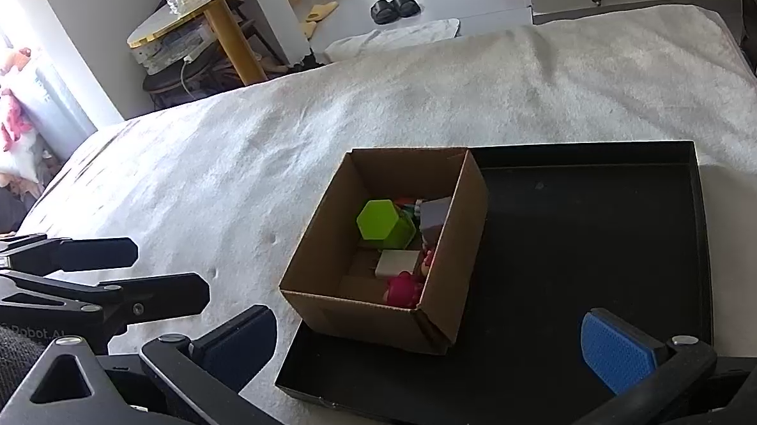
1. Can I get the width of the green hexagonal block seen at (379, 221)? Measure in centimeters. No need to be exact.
I'd put it at 6 cm.
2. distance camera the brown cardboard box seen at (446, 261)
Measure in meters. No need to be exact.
Approximately 0.42 m.
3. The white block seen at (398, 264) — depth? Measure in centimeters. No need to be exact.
About 50 cm from the camera.
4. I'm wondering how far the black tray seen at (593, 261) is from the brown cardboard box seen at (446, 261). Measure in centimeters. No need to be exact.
Estimated: 16 cm.
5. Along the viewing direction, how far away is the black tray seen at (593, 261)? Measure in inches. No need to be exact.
Roughly 18 in from the viewpoint.
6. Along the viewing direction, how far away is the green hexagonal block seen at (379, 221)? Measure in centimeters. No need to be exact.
That's 51 cm.
